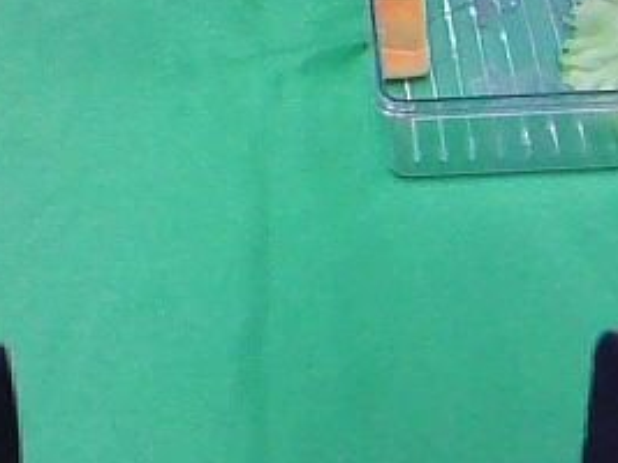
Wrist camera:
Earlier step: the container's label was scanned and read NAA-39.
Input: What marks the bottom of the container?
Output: It has a row of thin, pale, parallel lines or ridges.
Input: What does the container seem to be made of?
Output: Clear plastic
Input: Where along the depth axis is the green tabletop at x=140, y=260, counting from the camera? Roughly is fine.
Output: 43 cm
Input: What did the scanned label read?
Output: NAA-39
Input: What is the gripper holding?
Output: Nothing is visible between its dark fingers.
